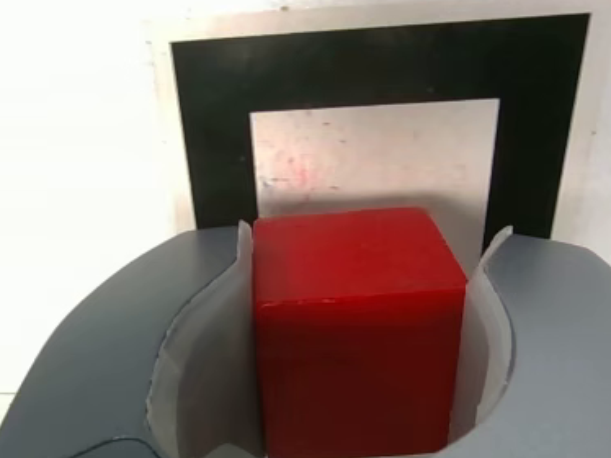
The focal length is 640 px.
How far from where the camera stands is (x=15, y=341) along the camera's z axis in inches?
7.74

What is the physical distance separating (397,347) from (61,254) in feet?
0.364

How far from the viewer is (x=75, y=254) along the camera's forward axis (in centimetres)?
18.3

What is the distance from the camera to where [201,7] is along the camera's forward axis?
0.153 m

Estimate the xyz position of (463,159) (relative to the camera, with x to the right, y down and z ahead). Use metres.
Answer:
(0.040, -0.017, 0.170)

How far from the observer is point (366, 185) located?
0.173 meters

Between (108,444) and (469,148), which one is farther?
(469,148)

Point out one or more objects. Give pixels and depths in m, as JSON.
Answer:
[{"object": "cube", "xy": [358, 331], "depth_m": 0.116}]

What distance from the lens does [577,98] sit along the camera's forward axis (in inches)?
6.43

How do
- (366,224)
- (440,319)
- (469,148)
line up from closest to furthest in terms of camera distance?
1. (440,319)
2. (366,224)
3. (469,148)

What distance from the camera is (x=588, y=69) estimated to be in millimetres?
161

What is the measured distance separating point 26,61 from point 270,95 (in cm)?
6.2

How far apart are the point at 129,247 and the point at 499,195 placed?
10.3 cm

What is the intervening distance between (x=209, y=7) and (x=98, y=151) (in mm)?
47

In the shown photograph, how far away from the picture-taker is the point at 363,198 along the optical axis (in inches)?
6.90

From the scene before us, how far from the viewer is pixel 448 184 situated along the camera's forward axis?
173mm

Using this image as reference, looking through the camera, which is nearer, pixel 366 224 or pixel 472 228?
pixel 366 224

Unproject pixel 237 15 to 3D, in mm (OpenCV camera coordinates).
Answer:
(-16, -50, 155)
